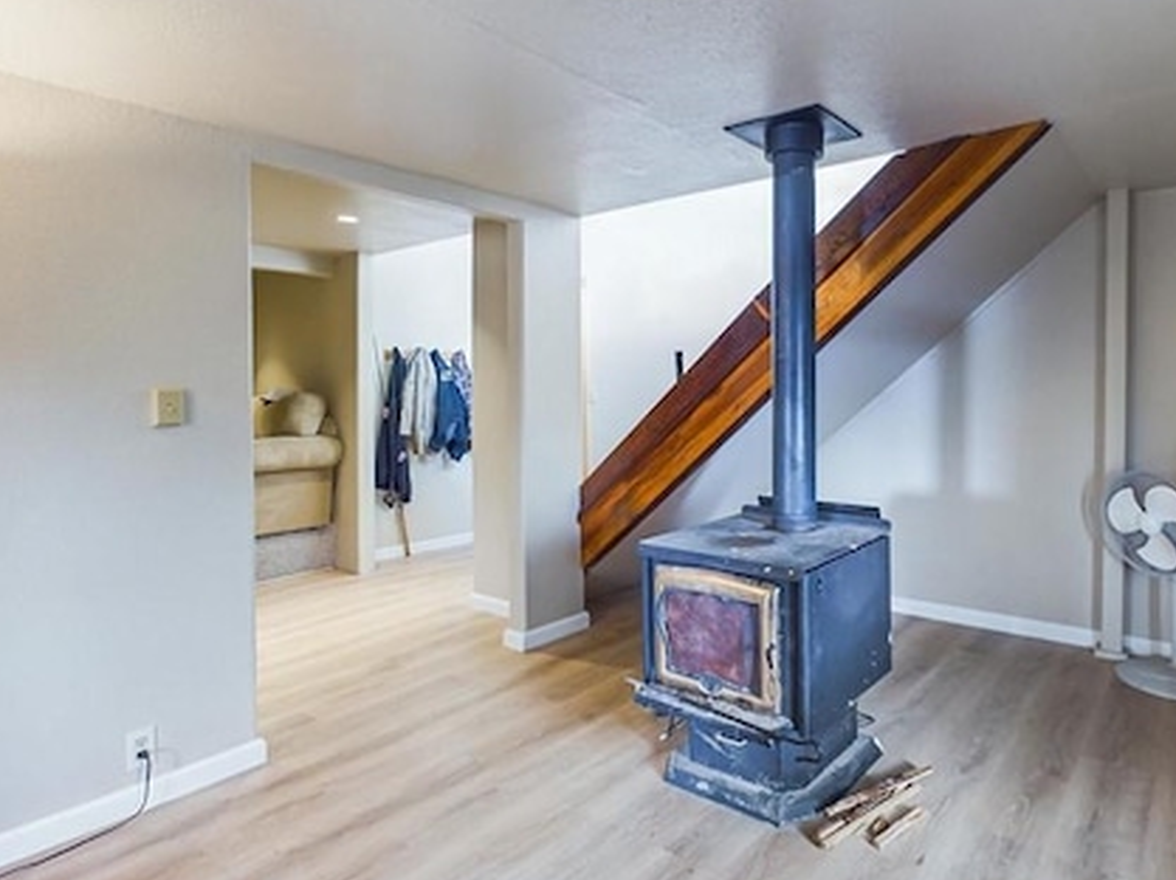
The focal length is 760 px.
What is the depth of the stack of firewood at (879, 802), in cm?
220.9
